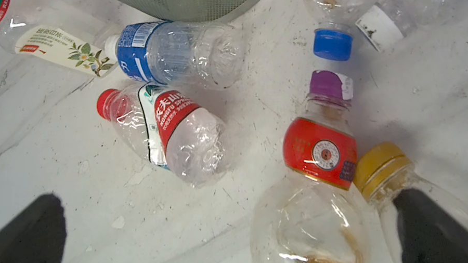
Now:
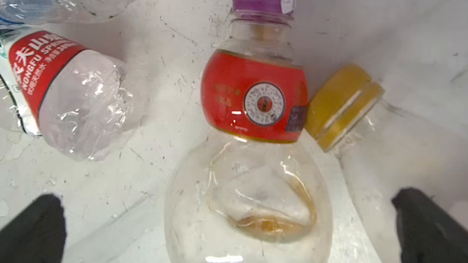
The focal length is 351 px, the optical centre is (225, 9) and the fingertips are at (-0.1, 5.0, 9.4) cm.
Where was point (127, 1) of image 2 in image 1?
[234, 79]
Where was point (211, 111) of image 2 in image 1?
[289, 157]
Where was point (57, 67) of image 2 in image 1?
[183, 115]
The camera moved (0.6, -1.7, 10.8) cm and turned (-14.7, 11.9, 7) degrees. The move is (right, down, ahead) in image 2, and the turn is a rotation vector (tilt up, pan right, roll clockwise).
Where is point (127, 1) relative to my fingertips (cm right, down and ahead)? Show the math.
Match in image 1: (234, 79)
Lens distortion: small
Corrected for the turn = (234, 79) rotated by (14.7, -11.9, -7) degrees = (164, -9)
Shift in x = 164 - 127 = 37 px
Pixels from centre = 164 - 225 = -61 px
Depth = (focal length · move right - pixels from centre · move ahead) / shift = (351 · 0.6 - (-61) · 10.8) / 37 = (210.6 - (-658.8)) / 37 = 869.4 / 37 = 23.5 cm
Right of the camera = (x - centre x) · depth / focal length = (127 - 225) · 23.5 / 351 = -6.6 cm
Down from the camera = (y - centre y) · depth / focal length = (1 - 9) · 23.5 / 351 = -0.5 cm
Offset = (right, down, depth) - fingertips = (-6.6, -0.5, 23.5) - (-0.1, 5.0, 9.4) = (-6.5, -5.5, 14.1) cm
If I closed now, would that point be between the fingertips? no
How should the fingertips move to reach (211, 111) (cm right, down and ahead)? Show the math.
Match in image 1: (289, 157)
Lens distortion: small, but non-square pixels can throw off triangulation
Depth ≈ 16.6 cm
Right of the camera ≈ -0.7 cm
Down from the camera ≈ 4.6 cm
Offset = (right, down, depth) - fingertips = (-0.7, 4.6, 16.6) - (-0.1, 5.0, 9.4) = (-0.6, -0.4, 7.2) cm
If I closed now, would that point be between the fingertips? no
